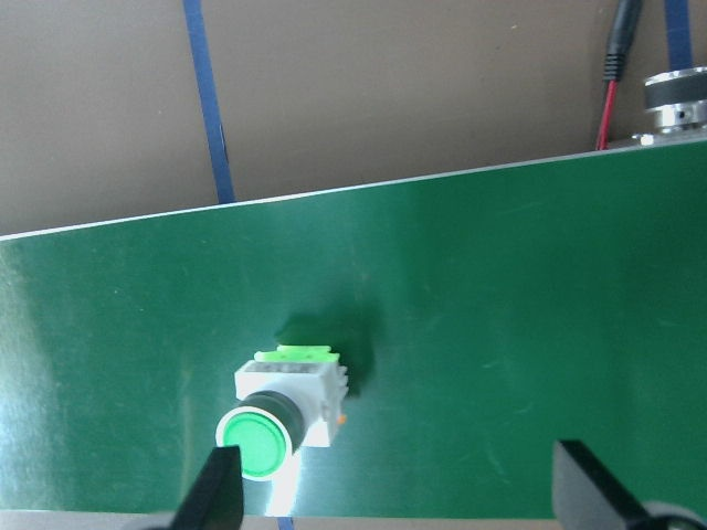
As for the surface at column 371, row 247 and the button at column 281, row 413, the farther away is the surface at column 371, row 247.
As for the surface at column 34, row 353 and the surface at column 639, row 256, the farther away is the surface at column 34, row 353.
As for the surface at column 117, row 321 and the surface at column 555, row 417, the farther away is the surface at column 117, row 321.
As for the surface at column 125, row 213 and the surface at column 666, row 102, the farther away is the surface at column 125, row 213.
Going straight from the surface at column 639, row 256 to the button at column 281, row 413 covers fifteen centimetres.
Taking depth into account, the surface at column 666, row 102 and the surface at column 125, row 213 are twenty-nine centimetres apart.
